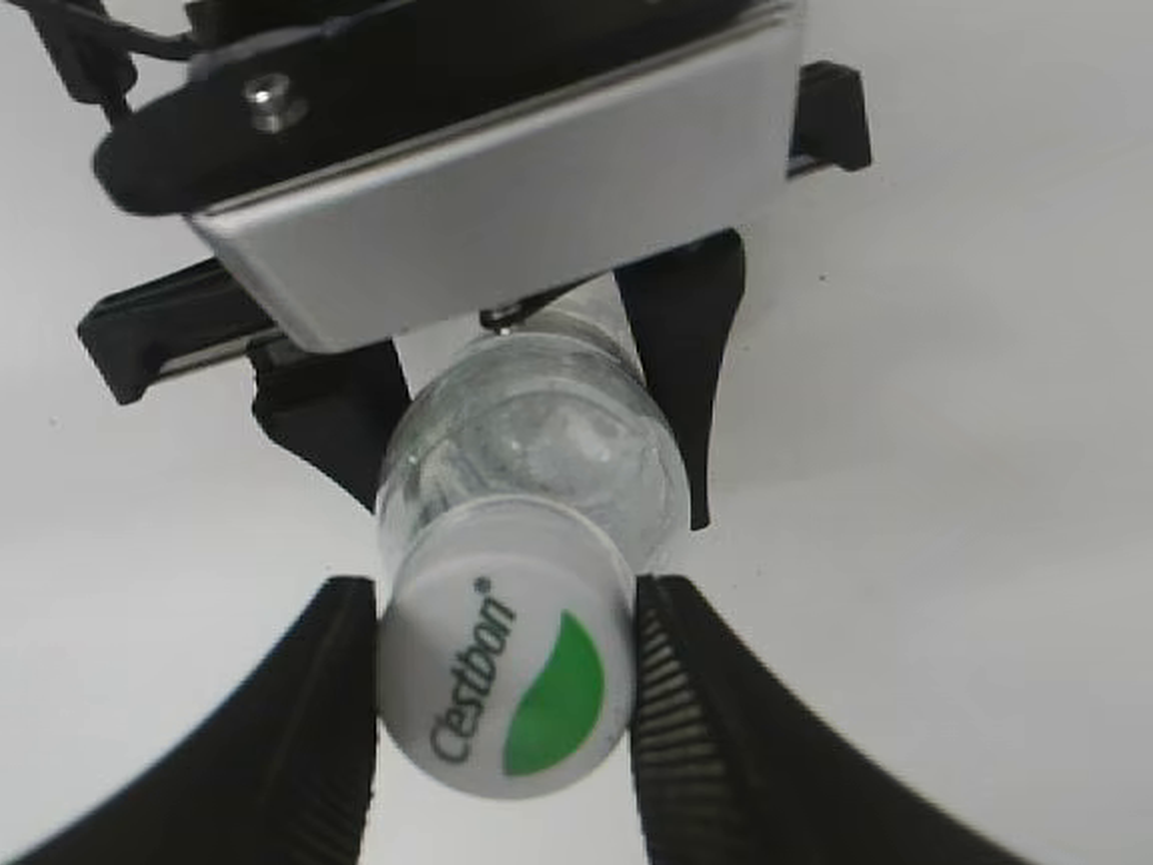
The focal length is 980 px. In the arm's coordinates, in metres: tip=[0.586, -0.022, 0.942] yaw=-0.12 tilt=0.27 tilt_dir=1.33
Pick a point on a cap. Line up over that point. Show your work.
Cap: pixel (503, 677)
Going straight down, the gripper lands at: (508, 650)
Error right in the picture ~ -0.001 m
Error up in the picture ~ -0.001 m
Picture right, in the arm's axes = (cos(yaw), sin(yaw)) = (cos(-0.12), sin(-0.12)) = (0.993, -0.120)
Picture up, in the arm's axes = (-sin(yaw), cos(yaw)) = (0.120, 0.993)
Move = error right * picture right + error up * picture up = -0.001 * (0.993, -0.120) + (-0.001) * (0.120, 0.993) = (-0.001, -0.001) m
Target = tip + move = (0.586, -0.022) + (-0.001, -0.001) = (0.585, -0.023) m
Length of the move = sqrt((-0.001)**2 + (-0.001)**2) = 0.001 m
Lined up already (within 0.02 m)? 0.001 < 0.02, so yes
